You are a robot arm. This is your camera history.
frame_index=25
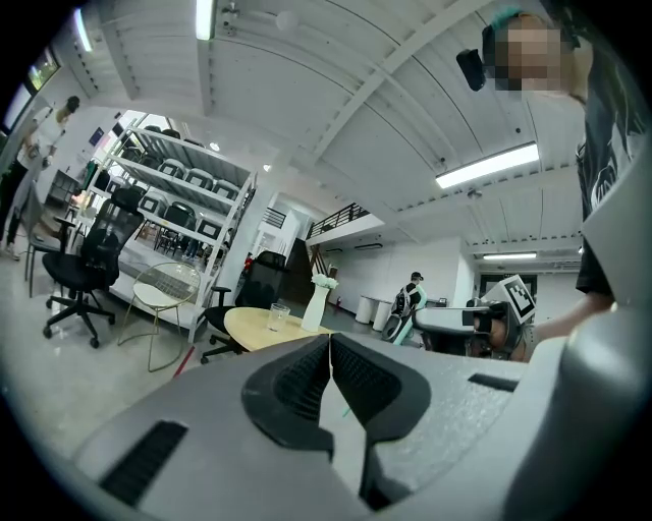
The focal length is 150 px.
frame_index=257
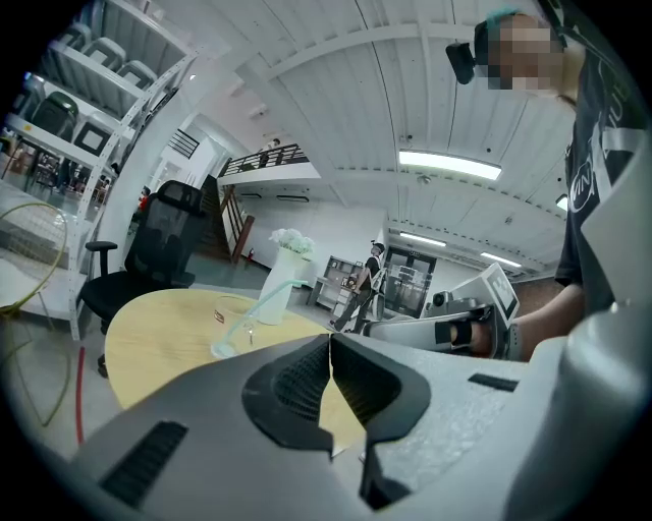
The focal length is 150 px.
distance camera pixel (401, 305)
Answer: around 481 cm
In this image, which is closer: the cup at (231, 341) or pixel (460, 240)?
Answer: the cup at (231, 341)
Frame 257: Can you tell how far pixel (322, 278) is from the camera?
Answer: around 370 cm
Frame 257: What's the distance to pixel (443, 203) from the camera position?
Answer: around 246 cm
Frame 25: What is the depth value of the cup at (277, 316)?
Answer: around 58 cm
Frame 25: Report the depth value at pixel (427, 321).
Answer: around 17 cm
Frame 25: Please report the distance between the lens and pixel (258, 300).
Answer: around 150 cm
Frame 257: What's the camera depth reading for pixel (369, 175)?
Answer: around 254 cm
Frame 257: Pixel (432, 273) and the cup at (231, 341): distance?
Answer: around 572 cm
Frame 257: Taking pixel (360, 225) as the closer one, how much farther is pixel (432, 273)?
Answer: around 83 cm
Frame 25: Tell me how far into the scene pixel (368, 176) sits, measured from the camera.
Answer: around 240 cm
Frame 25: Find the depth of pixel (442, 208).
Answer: around 218 cm
